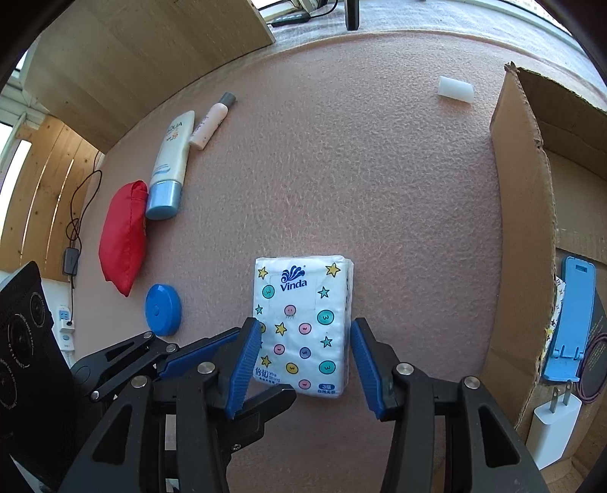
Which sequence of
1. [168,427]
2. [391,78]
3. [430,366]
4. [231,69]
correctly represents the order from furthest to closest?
[231,69]
[168,427]
[391,78]
[430,366]

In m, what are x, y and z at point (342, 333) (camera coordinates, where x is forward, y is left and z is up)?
(0.109, -0.018, -0.034)

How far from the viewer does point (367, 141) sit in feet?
0.48

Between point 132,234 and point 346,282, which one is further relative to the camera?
point 132,234

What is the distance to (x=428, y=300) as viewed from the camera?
0.390 feet

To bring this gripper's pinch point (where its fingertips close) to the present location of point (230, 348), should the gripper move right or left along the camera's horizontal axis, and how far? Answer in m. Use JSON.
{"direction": "left", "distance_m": 0.033}

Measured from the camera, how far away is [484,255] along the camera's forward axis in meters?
0.11

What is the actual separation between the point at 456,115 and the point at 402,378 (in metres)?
0.18

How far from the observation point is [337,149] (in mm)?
154

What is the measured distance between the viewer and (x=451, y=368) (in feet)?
0.35

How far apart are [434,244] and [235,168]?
0.17 metres

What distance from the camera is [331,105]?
0.16 m

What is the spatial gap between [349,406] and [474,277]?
109mm

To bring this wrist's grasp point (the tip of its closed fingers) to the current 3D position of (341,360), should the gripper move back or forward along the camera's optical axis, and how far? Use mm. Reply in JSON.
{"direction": "back", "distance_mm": 22}

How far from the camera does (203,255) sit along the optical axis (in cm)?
18.7

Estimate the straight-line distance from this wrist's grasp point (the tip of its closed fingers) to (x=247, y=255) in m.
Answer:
0.07

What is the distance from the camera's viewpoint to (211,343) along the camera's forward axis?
121 mm

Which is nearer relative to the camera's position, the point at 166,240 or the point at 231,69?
the point at 166,240

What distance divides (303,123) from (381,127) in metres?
0.07

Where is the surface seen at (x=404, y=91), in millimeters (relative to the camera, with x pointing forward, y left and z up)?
(139, -81, 140)

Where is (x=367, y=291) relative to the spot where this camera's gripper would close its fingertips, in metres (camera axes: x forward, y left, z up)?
(0.004, -0.035, 0.020)

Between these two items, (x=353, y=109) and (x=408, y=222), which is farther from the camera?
(x=353, y=109)

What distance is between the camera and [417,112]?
0.13m

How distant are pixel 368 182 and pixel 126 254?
22.8 cm

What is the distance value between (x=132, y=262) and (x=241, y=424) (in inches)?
7.71

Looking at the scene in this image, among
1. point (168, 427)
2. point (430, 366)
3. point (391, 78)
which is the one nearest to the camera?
point (430, 366)

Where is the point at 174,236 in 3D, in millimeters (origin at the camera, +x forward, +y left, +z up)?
(207, 131, 27)
